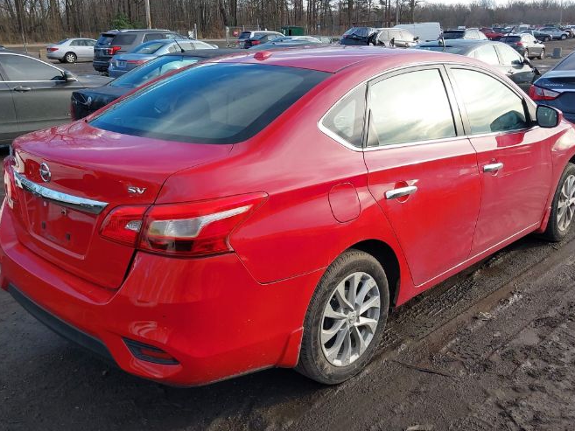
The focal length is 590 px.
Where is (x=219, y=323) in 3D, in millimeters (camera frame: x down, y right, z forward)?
(449, -282, 2437)

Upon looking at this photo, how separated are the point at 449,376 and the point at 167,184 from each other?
1.89 m

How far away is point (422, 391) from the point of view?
306cm

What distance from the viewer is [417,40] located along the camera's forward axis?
29211 millimetres

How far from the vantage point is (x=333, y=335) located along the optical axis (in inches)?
118

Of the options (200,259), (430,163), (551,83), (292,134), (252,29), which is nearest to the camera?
(200,259)

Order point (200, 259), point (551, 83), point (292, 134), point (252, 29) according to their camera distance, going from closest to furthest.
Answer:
point (200, 259), point (292, 134), point (551, 83), point (252, 29)

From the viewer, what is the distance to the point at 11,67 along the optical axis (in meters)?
8.98

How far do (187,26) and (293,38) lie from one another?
4342 cm

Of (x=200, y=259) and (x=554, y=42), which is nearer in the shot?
(x=200, y=259)

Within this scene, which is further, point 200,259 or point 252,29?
point 252,29

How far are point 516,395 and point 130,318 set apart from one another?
6.55ft

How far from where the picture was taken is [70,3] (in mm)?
58747

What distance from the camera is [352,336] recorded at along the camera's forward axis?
3.11 metres

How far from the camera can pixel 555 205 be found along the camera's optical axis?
4.95 metres

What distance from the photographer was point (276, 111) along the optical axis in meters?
2.93

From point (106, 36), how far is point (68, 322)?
24076mm

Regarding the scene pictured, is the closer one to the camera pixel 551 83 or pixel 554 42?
pixel 551 83

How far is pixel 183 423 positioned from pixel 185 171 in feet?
4.09

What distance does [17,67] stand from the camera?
9.07m

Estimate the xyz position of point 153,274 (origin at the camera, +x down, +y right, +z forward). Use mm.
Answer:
(240, -538, 2378)

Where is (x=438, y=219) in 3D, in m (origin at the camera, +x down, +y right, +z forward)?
(0.03, 0.89, 3.45)

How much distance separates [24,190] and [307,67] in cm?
163
